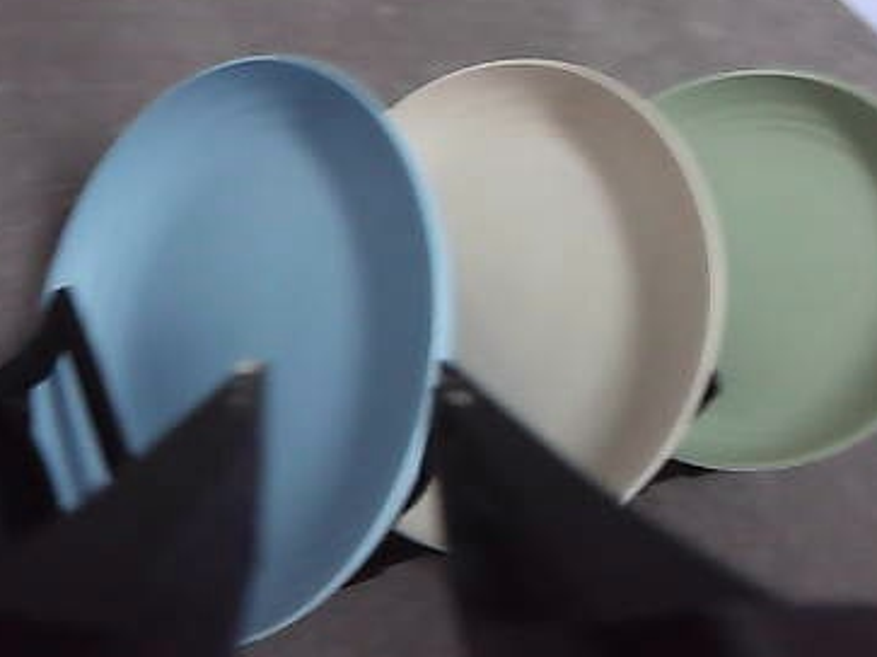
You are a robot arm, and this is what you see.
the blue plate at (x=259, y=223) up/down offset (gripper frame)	3.6 in down.
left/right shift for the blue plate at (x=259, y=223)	1.3 in left.
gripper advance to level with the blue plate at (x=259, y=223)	10.6 in.
